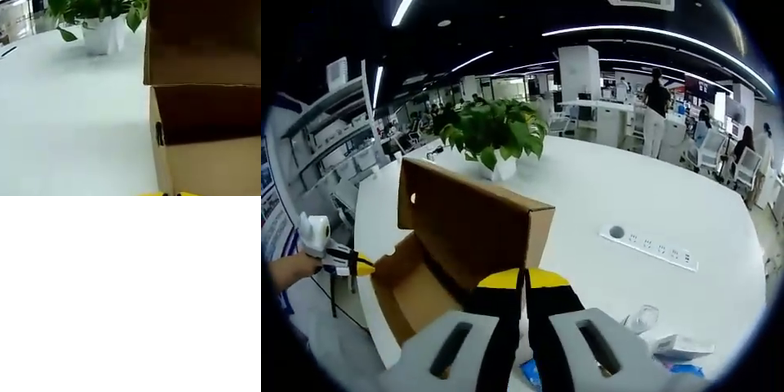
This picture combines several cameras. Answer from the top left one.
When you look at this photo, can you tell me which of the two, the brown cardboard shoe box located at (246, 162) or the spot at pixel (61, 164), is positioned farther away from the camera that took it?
The spot at pixel (61, 164).
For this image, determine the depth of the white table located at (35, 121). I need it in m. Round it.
0.32m.
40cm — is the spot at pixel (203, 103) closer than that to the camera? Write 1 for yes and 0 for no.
1
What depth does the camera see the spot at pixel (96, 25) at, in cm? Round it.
47cm.
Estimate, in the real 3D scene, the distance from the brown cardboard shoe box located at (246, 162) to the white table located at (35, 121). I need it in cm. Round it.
39cm.
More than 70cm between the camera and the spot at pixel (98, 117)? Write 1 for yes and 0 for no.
0
